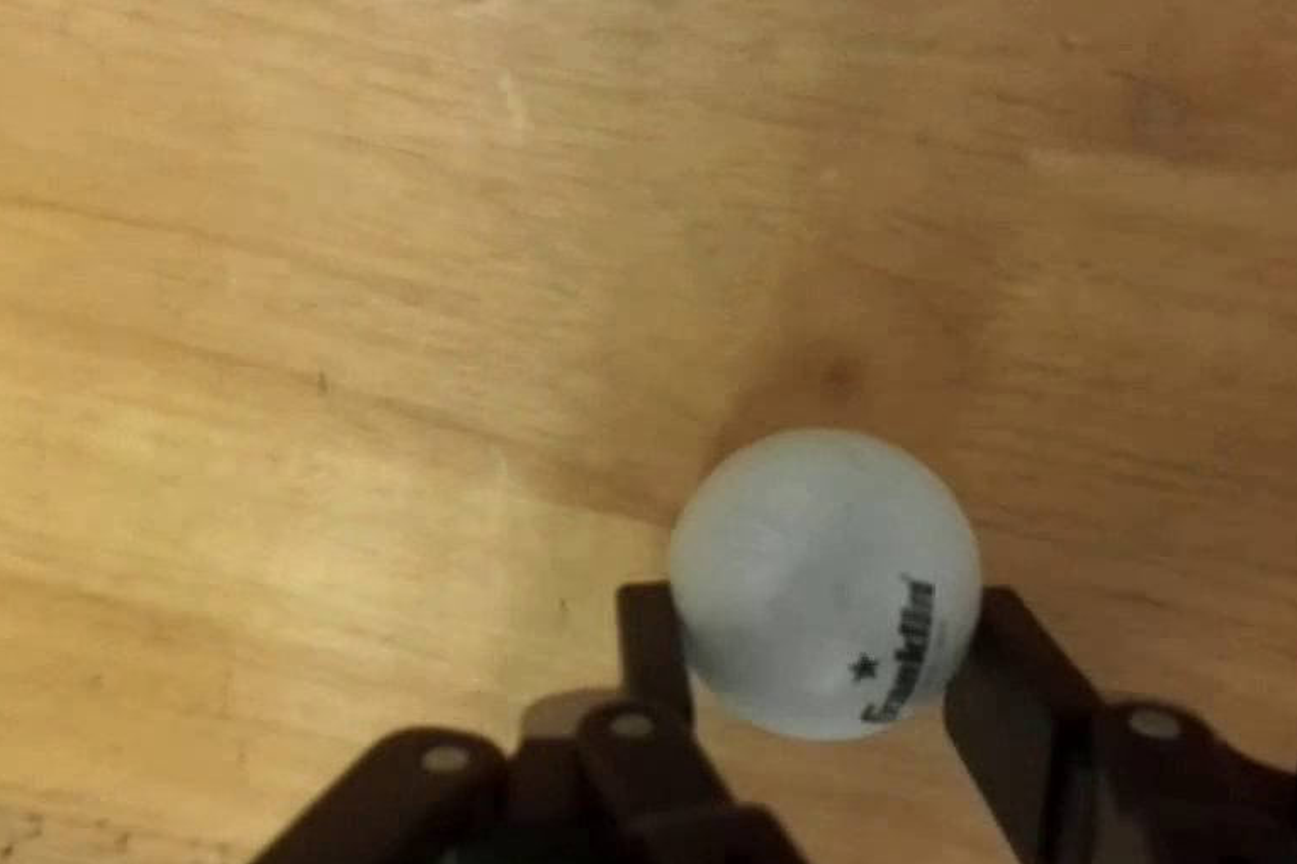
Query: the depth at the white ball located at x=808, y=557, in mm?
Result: 157 mm
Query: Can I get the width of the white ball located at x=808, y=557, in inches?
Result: 1.6 in
